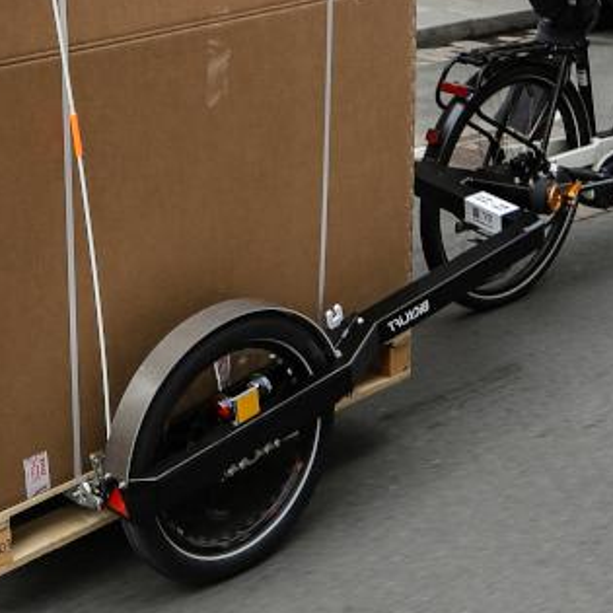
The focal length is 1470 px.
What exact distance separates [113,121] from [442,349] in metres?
1.97

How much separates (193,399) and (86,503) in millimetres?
342

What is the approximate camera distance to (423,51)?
9438 millimetres

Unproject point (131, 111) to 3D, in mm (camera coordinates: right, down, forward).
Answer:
(-362, -403, 3009)

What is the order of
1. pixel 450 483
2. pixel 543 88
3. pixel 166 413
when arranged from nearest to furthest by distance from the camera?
pixel 166 413
pixel 450 483
pixel 543 88

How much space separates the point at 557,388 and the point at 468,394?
0.89 ft

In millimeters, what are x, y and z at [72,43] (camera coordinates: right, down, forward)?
(-456, -513, 2825)

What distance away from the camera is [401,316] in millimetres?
3804

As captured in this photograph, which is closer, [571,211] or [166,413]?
[166,413]

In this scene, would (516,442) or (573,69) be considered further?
(573,69)

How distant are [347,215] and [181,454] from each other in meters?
0.87

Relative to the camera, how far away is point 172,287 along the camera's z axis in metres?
3.24

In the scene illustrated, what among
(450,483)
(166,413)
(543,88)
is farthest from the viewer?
(543,88)

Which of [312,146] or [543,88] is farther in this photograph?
[543,88]

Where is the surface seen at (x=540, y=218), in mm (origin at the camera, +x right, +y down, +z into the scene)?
(712, -270, 4541)

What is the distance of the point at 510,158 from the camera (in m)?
4.90

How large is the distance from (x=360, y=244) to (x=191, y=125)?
2.53ft

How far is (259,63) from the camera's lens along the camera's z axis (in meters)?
3.29

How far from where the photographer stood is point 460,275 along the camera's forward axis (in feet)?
13.4

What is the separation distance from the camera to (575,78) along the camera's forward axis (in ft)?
16.8

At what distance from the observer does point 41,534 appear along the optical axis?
3098 millimetres

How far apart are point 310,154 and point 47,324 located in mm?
869

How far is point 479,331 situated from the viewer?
4.84m
